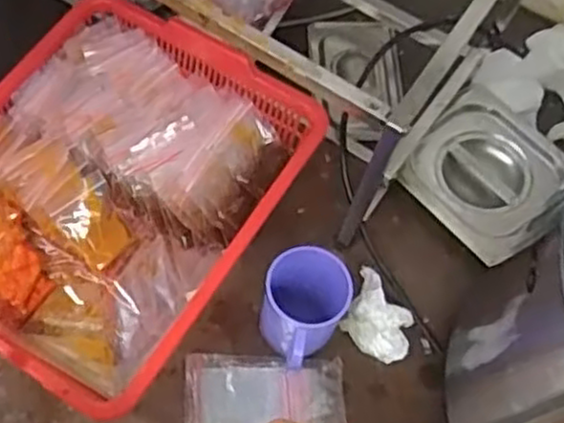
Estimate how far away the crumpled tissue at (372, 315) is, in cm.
73.0
